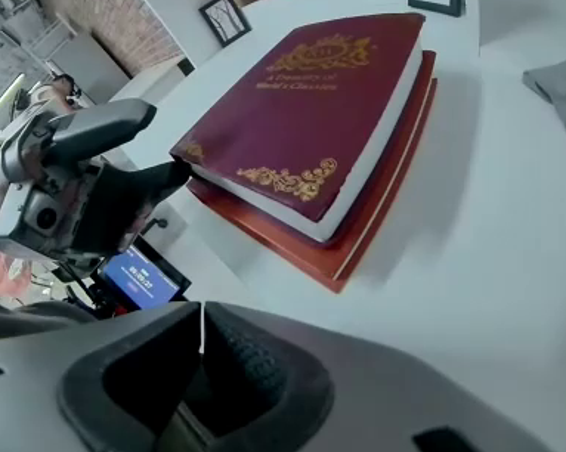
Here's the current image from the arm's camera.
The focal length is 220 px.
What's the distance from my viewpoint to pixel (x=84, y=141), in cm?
~10.3 cm
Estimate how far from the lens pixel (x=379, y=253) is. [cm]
~16.3 cm
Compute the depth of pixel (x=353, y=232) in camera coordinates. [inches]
~5.5 in
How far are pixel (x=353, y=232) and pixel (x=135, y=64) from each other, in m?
~2.466 m
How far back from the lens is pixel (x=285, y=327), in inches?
~3.5 in
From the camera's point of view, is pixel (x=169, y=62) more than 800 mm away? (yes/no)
yes
